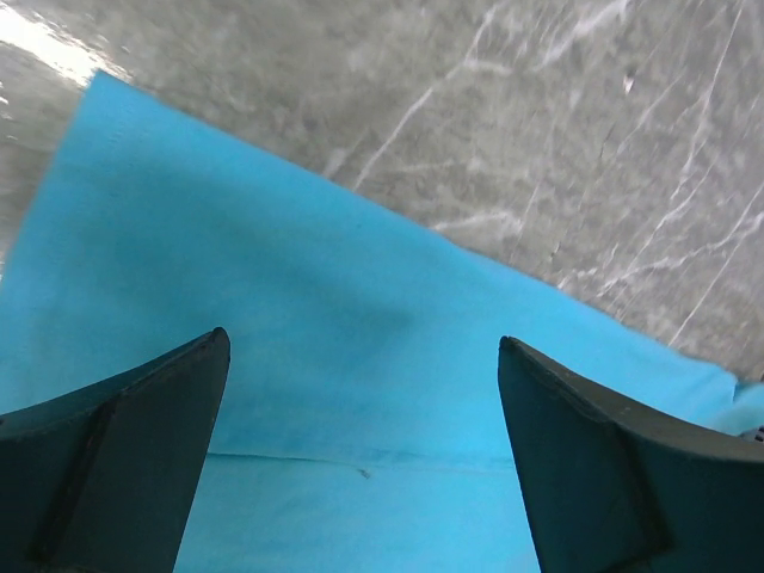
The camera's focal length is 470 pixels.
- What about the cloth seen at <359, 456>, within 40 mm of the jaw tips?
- no
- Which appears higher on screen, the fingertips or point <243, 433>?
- the fingertips
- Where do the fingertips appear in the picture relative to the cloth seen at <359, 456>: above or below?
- above
